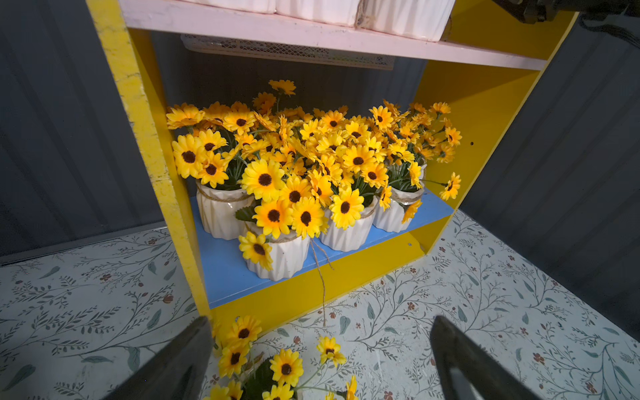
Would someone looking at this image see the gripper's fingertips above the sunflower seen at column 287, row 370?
Yes.
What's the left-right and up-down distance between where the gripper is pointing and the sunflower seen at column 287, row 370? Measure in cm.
Approximately 3.5 cm left and 17.4 cm down.
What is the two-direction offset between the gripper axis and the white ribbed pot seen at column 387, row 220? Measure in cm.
Shift 11.6 cm right and 11.4 cm down.
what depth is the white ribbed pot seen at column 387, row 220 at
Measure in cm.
About 38.3 cm.
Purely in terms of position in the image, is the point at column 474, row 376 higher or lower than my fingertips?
The point at column 474, row 376 is lower in the image.
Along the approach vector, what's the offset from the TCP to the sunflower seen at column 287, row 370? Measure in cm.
Still 7.5 cm.
